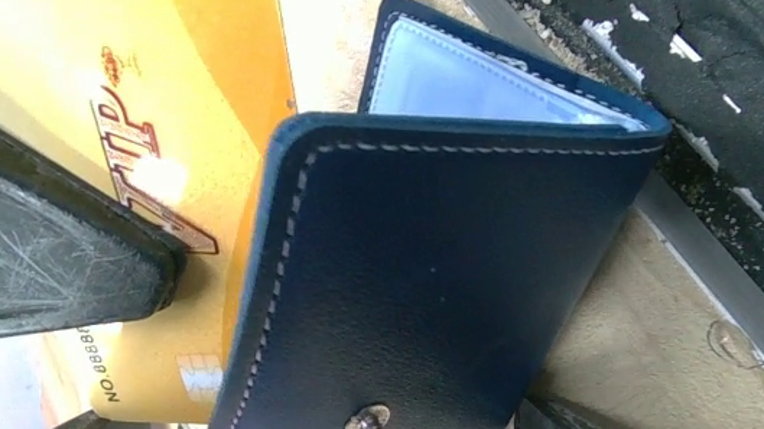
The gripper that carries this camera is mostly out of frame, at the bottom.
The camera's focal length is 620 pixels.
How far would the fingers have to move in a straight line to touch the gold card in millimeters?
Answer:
90mm.
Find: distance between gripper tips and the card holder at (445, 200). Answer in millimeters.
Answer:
78mm.
